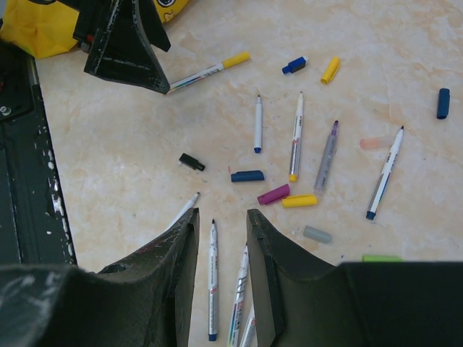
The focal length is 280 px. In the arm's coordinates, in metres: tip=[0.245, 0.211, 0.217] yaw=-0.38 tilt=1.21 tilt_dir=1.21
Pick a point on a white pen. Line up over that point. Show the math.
White pen: pixel (236, 314)
Where the gripper would land: (236, 247)
Offset right in the picture: about 0.000 m
Offset up in the picture: about -0.073 m
Picture right, in the arm's axes = (cos(yaw), sin(yaw)) = (cos(-0.38), sin(-0.38)) = (0.929, -0.371)
Picture up, in the arm's axes = (-sin(yaw), cos(yaw)) = (0.371, 0.929)
Move = offset right * picture right + offset up * picture up = 0.000 * (0.929, -0.371) + (-0.073) * (0.371, 0.929) = (-0.027, -0.068) m
New position = tip + move = (0.245, 0.211) + (-0.027, -0.068) = (0.218, 0.143) m
Length of the move = sqrt((-0.027)^2 + (-0.068)^2) = 0.073 m
Lined up to begin with (within 0.02 m)? 0.073 >= 0.02, so no
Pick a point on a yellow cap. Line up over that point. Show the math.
Yellow cap: pixel (331, 69)
Where the gripper would land: (236, 247)
Offset right in the picture: about 0.137 m
Offset up in the picture: about 0.243 m
Picture right, in the arm's axes = (cos(yaw), sin(yaw)) = (cos(-0.38), sin(-0.38)) = (0.929, -0.371)
Picture up, in the arm's axes = (-sin(yaw), cos(yaw)) = (0.371, 0.929)
Move = offset right * picture right + offset up * picture up = 0.137 * (0.929, -0.371) + 0.243 * (0.371, 0.929) = (0.217, 0.175) m
New position = tip + move = (0.245, 0.211) + (0.217, 0.175) = (0.462, 0.386) m
Length of the move = sqrt(0.217^2 + 0.175^2) = 0.279 m
Lined up to begin with (within 0.02 m)? 0.279 >= 0.02, so no
